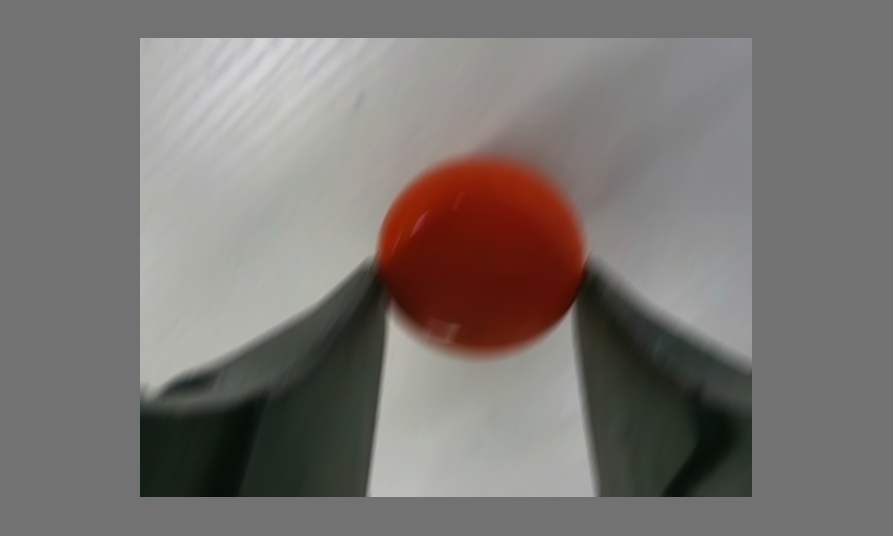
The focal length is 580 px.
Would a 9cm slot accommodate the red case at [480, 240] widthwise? yes
